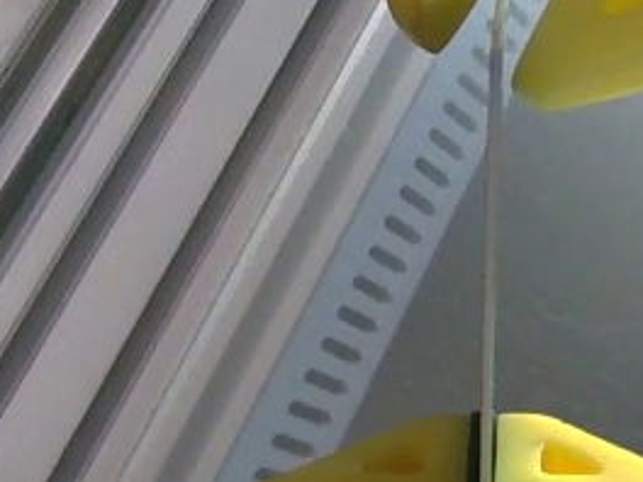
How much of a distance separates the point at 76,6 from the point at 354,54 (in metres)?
0.086

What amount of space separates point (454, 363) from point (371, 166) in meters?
0.089

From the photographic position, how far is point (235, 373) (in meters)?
0.300

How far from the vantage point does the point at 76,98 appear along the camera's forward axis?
0.253 m

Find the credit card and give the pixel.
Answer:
(493, 230)

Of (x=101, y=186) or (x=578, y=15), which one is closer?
(x=578, y=15)

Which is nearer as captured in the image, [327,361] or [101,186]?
[101,186]

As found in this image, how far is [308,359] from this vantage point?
0.315m

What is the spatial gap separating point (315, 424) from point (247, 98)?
111 millimetres

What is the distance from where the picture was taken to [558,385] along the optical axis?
39.4 cm

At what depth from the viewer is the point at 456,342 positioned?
13.92 inches

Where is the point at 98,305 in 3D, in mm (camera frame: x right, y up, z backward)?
(-58, -16, -270)

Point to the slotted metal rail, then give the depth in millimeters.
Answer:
[59,230], 259 millimeters

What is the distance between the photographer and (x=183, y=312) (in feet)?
0.938

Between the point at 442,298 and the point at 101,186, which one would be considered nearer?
the point at 101,186

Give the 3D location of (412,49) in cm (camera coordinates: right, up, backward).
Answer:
(3.0, 6.2, -30.7)

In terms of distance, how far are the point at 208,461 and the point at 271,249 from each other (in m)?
0.065

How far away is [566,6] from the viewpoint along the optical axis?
8.0 cm

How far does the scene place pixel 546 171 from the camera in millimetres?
361
